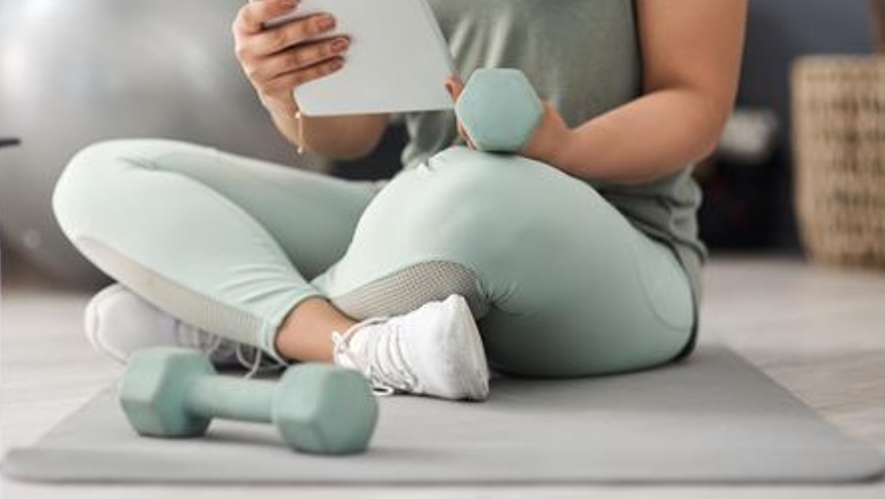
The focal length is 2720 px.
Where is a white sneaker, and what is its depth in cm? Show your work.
Location: (157, 329)
Edge pixels: (85, 311), (279, 365)
Size in pixels = √((279 − 85)² + (365 − 311)²) = 201 px
Actual size ≈ 18.5 cm
Depth = focal length × actual size ÷ size in pixels = 2720 × 18.5 ÷ 201 = 250.3 cm
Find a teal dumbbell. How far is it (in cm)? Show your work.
Location: (281, 403)
Edge pixels: (121, 385), (377, 415)
Size in pixels = √((377 − 121)² + (415 − 385)²) = 258 px
Actual size ≈ 19.3 cm
Depth = focal length × actual size ÷ size in pixels = 2720 × 19.3 ÷ 258 = 203.5 cm
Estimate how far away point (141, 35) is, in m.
3.202
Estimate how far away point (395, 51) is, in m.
2.272
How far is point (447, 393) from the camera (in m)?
2.239
